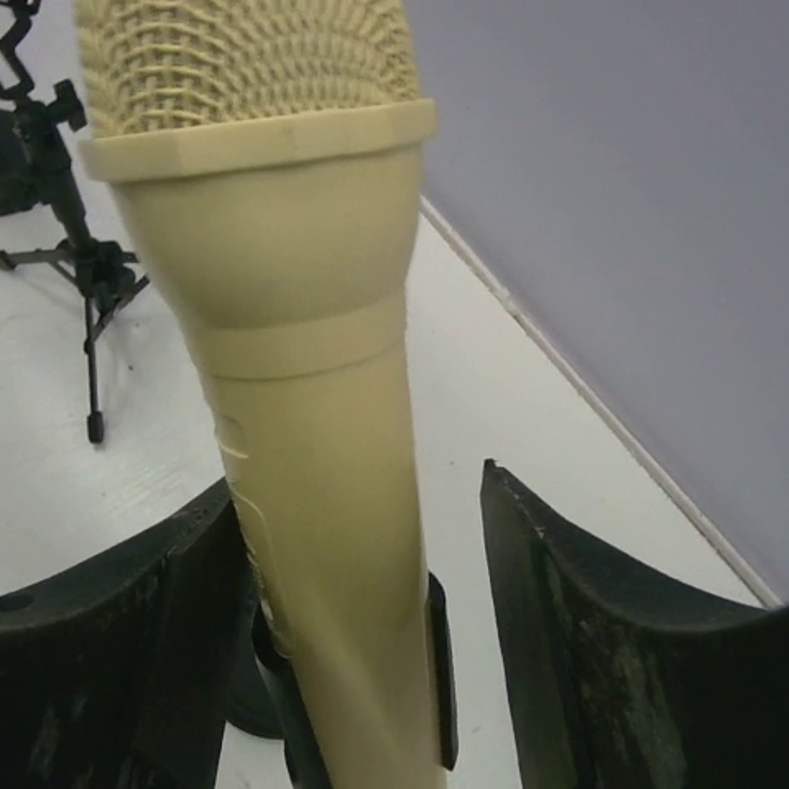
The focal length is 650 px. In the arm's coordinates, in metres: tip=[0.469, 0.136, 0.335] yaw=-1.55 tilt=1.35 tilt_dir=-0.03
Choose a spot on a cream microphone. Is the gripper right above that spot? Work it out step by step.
Cream microphone: pixel (263, 127)
Spot straight below the gripper: (288, 641)
Error right in the picture ~ -0.028 m
Error up in the picture ~ 0.010 m
Picture right, in the arm's axes = (cos(yaw), sin(yaw)) = (cos(-1.55), sin(-1.55)) = (0.021, -1.000)
Picture up, in the arm's axes = (-sin(yaw), cos(yaw)) = (1.000, 0.021)
Move = error right * picture right + error up * picture up = -0.028 * (0.021, -1.000) + 0.010 * (1.000, 0.021) = (0.009, 0.028) m
Goal = tip + move = (0.469, 0.136) + (0.009, 0.028) = (0.478, 0.164) m
Length of the move = sqrt(0.009**2 + 0.028**2) = 0.029 m
Lined up (within 0.02 m)? 0.029 >= 0.02, so no
